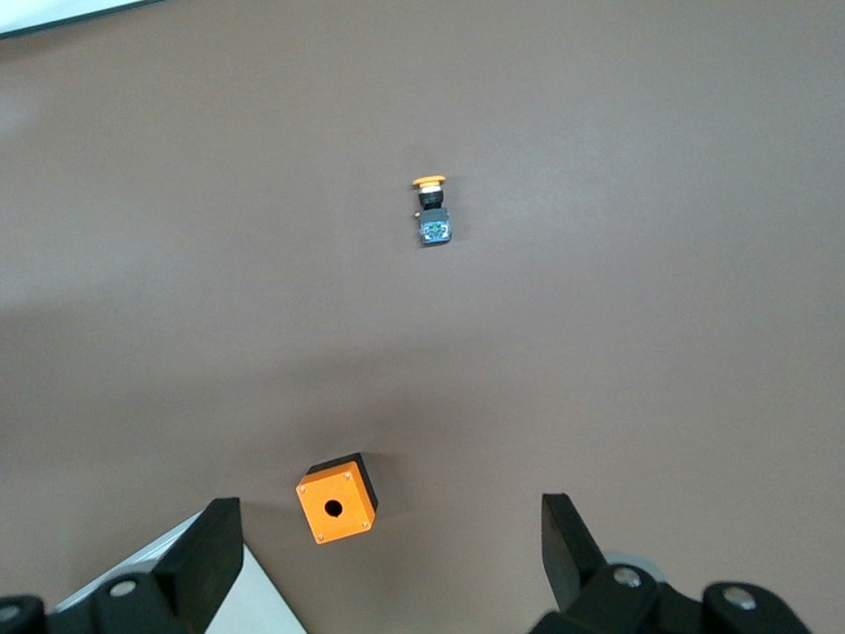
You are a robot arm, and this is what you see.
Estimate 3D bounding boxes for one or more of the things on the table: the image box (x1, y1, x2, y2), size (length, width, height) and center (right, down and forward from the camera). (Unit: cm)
- yellow push button switch: [297, 453, 378, 544]; [8.6, 8.1, 6.3]; [-10.0, 21.8, 63.7] cm

